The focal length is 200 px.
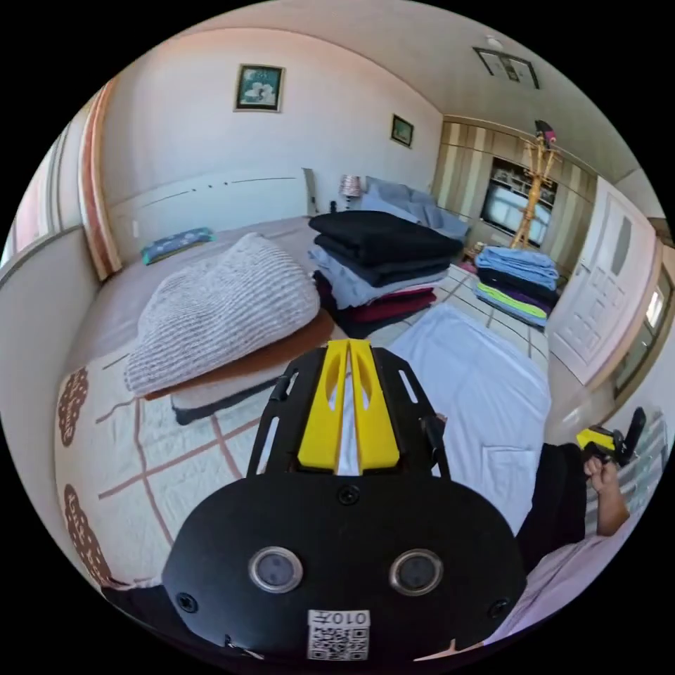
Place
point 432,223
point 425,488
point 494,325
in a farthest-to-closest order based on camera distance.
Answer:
1. point 432,223
2. point 494,325
3. point 425,488

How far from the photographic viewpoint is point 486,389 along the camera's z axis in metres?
0.445

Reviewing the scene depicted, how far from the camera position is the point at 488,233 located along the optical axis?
2.637 meters

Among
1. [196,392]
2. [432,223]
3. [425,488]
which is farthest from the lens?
[432,223]

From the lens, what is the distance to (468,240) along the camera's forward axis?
114.77 inches

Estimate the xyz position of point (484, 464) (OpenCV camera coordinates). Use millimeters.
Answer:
(309, 255, 303)

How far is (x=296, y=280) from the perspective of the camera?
0.321 meters

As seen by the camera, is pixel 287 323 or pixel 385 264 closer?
pixel 287 323

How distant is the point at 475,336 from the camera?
2.001 ft

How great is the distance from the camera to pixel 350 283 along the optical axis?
463 millimetres

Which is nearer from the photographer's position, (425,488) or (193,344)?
(425,488)

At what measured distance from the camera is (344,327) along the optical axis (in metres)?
0.573

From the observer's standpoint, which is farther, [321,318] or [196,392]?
[321,318]

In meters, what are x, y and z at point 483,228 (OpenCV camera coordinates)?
(2.651, -2.129, 2.668)

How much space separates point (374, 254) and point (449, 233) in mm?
3298

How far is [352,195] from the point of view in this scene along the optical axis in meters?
2.002

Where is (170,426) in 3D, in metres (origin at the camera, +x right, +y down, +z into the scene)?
(-0.378, 0.184, 0.321)

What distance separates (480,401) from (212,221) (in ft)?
7.390

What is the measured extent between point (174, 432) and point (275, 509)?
0.463 metres

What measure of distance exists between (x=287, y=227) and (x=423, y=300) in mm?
1426

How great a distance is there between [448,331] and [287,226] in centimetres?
159.4

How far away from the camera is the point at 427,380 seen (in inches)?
18.40

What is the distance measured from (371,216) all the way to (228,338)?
51.1 centimetres
